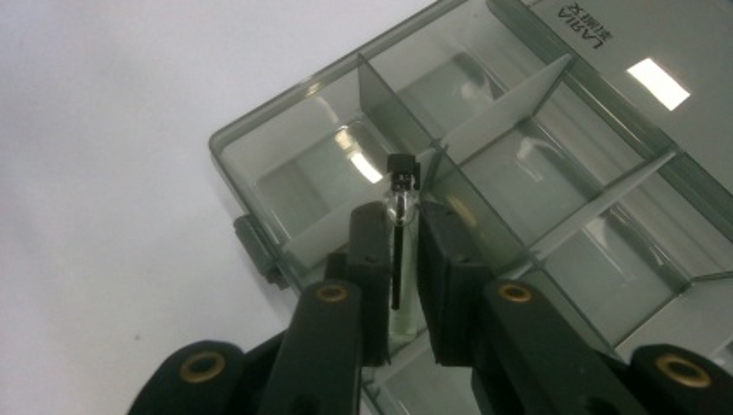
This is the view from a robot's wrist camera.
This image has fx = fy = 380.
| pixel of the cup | Not visible |
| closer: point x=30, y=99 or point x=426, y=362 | point x=426, y=362 |
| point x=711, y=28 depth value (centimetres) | 18.5 |
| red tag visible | No |
